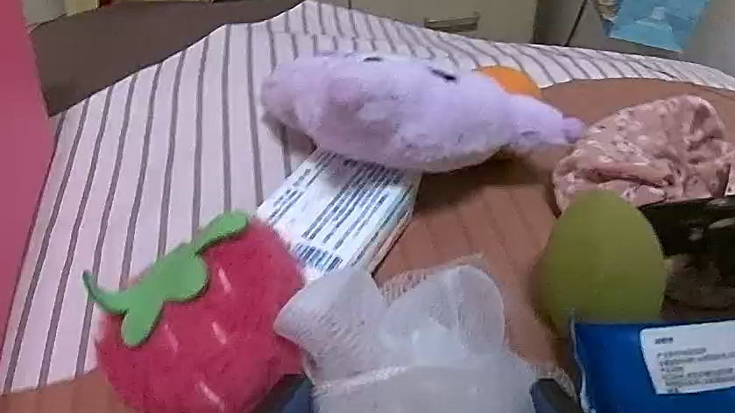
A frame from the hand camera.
If the red strawberry plush at column 185, row 346 stays put and the purple plush at column 399, row 112 is nudged so they touch, which way is the purple plush at column 399, row 112 nudged, right or left, as the camera sees it? Answer: left
If the arm carries something sideways from the red strawberry plush at column 185, row 346 to the purple plush at column 399, row 112, which direction does it move across the picture, left or right? Answer: right
